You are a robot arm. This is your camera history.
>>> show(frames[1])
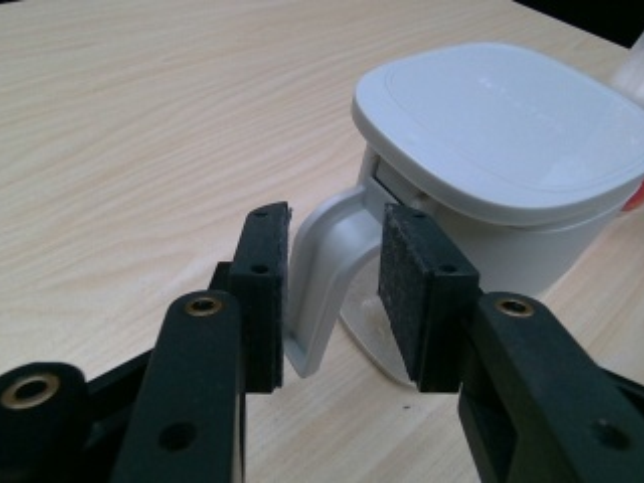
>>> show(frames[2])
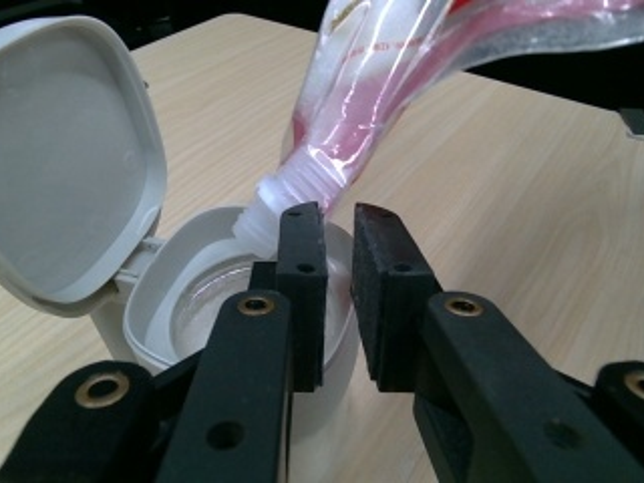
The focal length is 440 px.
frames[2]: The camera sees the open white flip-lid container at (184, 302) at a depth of 16.6 cm.
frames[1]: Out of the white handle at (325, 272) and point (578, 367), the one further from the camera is the white handle at (325, 272).
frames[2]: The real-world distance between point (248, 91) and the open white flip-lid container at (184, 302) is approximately 34.8 cm.
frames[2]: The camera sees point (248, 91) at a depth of 46.1 cm.
